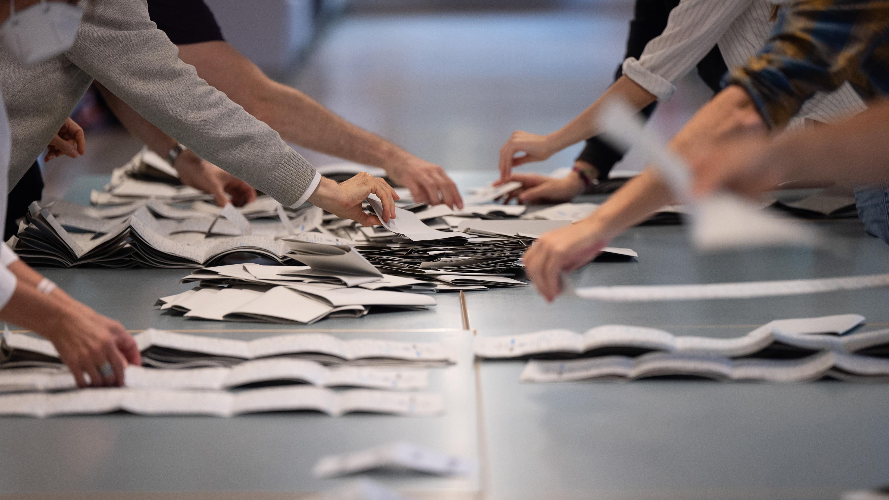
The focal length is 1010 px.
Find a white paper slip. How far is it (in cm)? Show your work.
Position in the image: (684, 342)
Opposite edges: (475, 346), (887, 335)
Apparent size = √((887 - 475)² + (346 - 335)²) = 412 px
Physical size ≈ 56.0 cm
Distance from the camera = focal length · physical size / apparent size = 1010 · 56.0 / 412 = 137.3 cm
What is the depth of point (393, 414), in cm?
127.7
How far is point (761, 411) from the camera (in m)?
1.280
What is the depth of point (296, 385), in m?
1.320
